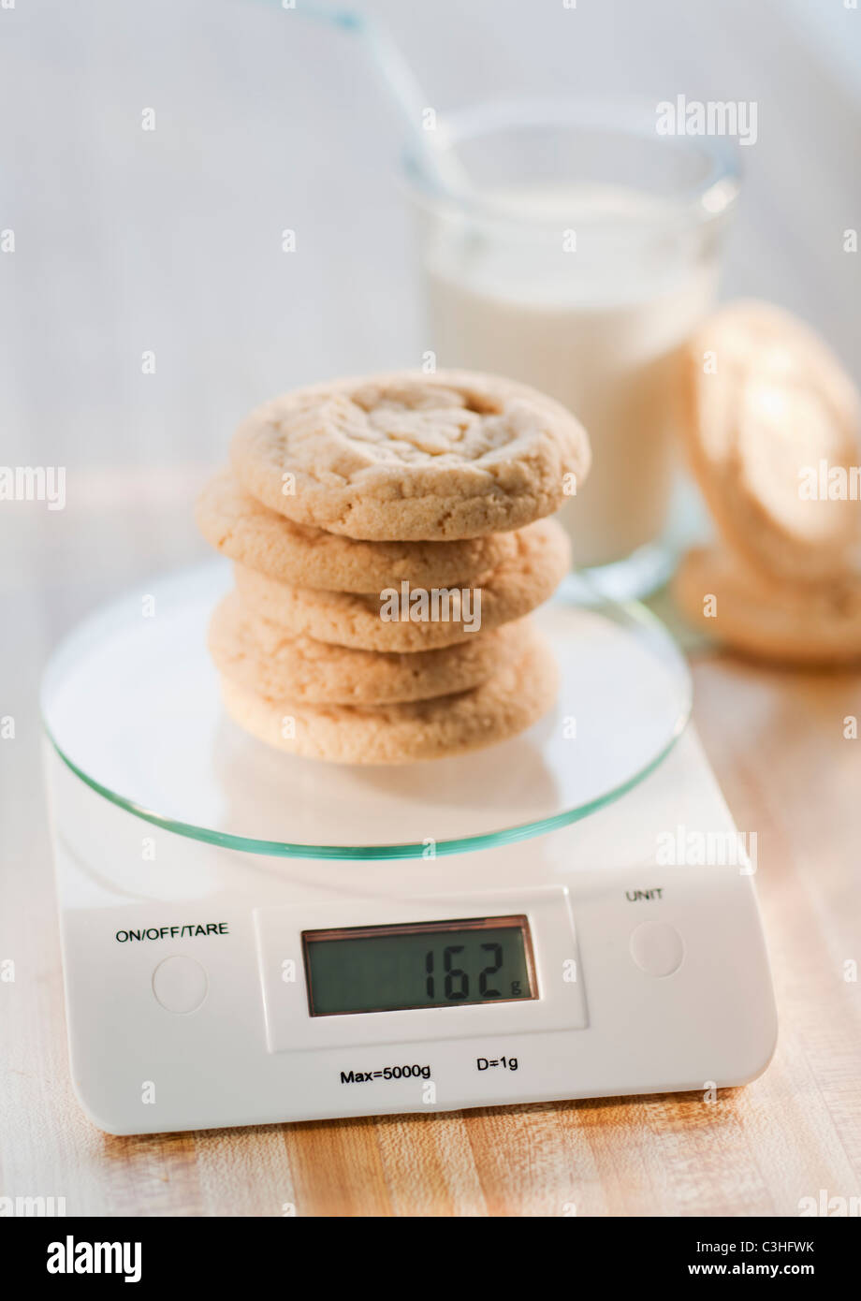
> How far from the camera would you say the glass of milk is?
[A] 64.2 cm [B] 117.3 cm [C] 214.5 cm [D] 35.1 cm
A
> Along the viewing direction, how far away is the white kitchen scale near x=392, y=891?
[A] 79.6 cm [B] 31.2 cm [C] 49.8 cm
C
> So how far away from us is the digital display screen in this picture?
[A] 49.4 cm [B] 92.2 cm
A
